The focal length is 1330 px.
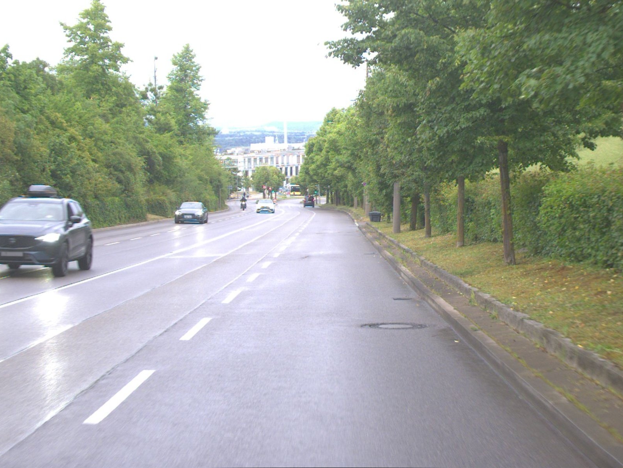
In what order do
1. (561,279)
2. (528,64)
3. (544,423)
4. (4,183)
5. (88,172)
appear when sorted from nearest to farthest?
(544,423)
(528,64)
(561,279)
(4,183)
(88,172)

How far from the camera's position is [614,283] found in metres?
16.9

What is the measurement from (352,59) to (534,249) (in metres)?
5.80

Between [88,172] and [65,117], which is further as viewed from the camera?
[65,117]

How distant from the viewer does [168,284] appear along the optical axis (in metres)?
25.7

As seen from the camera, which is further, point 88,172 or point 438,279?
point 88,172

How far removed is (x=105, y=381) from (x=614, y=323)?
508 centimetres

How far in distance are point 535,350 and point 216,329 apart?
17.4ft

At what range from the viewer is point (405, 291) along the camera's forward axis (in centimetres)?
2474

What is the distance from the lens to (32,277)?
90.9 feet

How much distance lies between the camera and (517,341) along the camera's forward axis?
14.2m

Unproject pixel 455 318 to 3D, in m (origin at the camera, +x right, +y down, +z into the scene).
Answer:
(2.00, 1.17, 18.46)

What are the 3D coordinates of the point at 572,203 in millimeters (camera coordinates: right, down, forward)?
(3985, -466, 20370)

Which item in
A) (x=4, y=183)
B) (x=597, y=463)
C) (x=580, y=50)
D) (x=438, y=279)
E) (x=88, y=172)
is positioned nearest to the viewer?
(x=597, y=463)

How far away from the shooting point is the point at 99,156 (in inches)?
2652

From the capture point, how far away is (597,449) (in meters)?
8.24

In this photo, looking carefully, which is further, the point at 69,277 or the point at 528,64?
the point at 69,277

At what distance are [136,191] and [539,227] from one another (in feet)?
180

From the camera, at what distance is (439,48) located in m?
21.3

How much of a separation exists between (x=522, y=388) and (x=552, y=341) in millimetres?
1479

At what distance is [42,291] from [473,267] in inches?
321

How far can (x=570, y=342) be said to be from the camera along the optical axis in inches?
484

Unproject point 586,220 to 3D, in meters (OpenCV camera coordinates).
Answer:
(4.14, -0.20, 20.01)
